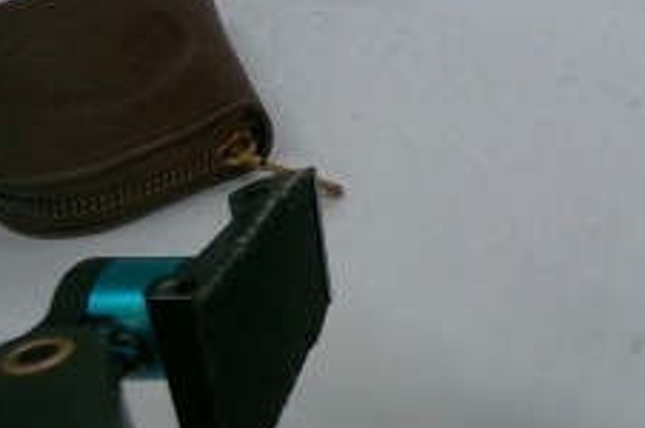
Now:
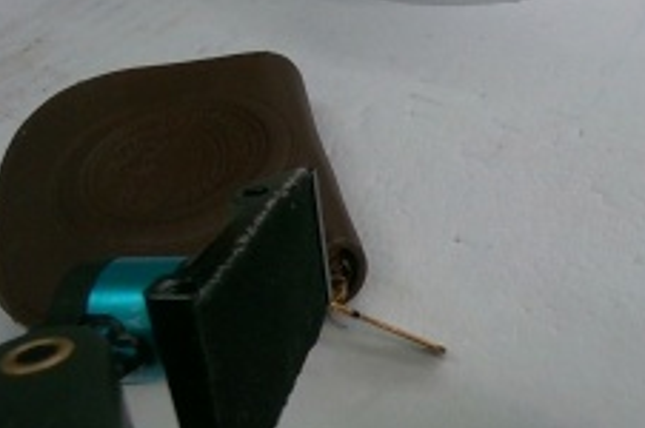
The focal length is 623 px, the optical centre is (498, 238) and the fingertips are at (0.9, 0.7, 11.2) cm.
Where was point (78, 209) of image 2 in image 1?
[11, 94]
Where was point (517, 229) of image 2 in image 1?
[407, 105]
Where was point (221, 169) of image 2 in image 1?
[139, 56]
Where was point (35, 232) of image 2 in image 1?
out of view
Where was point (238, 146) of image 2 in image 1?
[153, 39]
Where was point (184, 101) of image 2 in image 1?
[101, 10]
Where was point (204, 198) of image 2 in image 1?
[125, 78]
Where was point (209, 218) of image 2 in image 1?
[131, 89]
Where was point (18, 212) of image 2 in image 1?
out of view
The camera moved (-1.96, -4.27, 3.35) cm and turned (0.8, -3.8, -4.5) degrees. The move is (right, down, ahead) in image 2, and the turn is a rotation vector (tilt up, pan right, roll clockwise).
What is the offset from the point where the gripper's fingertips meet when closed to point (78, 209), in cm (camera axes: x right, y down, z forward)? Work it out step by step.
In image 1: (11, 94)
Lens distortion: small
Without the rotation = (11, 94) rotated by (-0.8, 3.8, 4.5) degrees = (87, 75)
Parallax in y = 75 - 209 = -134 px
Pixels from centre = 75 - 238 = -163 px
Depth = (focal length × move down - pixels from centre × move ahead) / parallax = (623 × (-4.27) - (-163) × 3.35) / (-134) = (-2660.21 - (-546.05)) / (-134) = -2114.16 / (-134) = 15.8 cm
Right of the camera = (x - centre x) × depth / focal length = (78 - 498) × 15.8 / 623 = -10.7 cm
Down from the camera = (y - centre y) × depth / focal length = (209 - 238) × 15.8 / 623 = -0.7 cm
From the fingertips = (right, down, depth) - fingertips = (-10.7, -0.7, 15.8) - (0.9, 0.7, 11.2) = (-11.6, -1.4, 4.6) cm
If I closed now, would that point be between the fingertips? no
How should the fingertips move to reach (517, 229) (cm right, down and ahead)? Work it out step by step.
In image 1: (407, 105)
Lens distortion: small
Without the rotation = (407, 105) rotated by (-0.8, 3.8, 4.5) degrees = (459, 110)
Parallax in y = 110 - 229 = -119 px
Pixels from centre = 110 - 238 = -128 px
Depth = (focal length × move down - pixels from centre × move ahead) / parallax = (623 × (-4.27) - (-128) × 3.35) / (-119) = (-2660.21 - (-428.8)) / (-119) = -2231.41 / (-119) = 18.8 cm
Right of the camera = (x - centre x) × depth / focal length = (517 - 498) × 18.8 / 623 = 0.6 cm
Down from the camera = (y - centre y) × depth / focal length = (229 - 238) × 18.8 / 623 = -0.3 cm
From the fingertips = (right, down, depth) - fingertips = (0.6, -0.3, 18.8) - (0.9, 0.7, 11.2) = (-0.3, -1.0, 7.6) cm
If I closed now, would that point be between the fingertips? no
